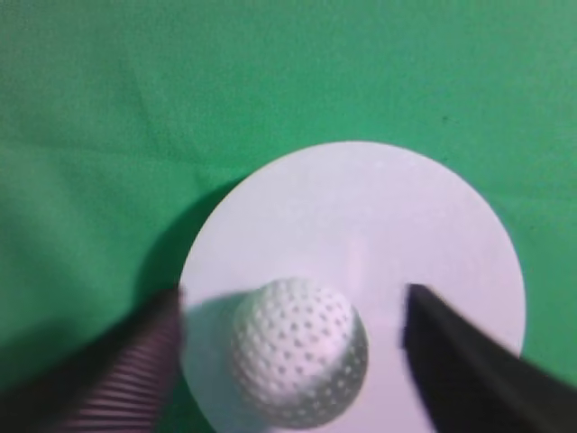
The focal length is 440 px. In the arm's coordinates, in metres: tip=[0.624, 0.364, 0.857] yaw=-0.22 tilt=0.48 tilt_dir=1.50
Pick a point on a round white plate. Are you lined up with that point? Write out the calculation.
Round white plate: at (379, 207)
Spot straight below the gripper: (304, 298)
Gap right in the image: about 0.027 m
Gap up in the image: about 0.034 m
Image right, in the arm's axes = (cos(yaw), sin(yaw)) = (cos(-0.22), sin(-0.22)) = (0.976, -0.218)
Image up, in the arm's axes = (-sin(yaw), cos(yaw)) = (0.218, 0.976)
Move = gap right * image right + gap up * image up = 0.027 * (0.976, -0.218) + 0.034 * (0.218, 0.976) = (0.034, 0.027) m
New position = tip + move = (0.624, 0.364) + (0.034, 0.027) = (0.658, 0.391) m
Length of the move = sqrt(0.034^2 + 0.027^2) = 0.043 m
Lined up (within 0.02 m)? 0.043 >= 0.02, so no
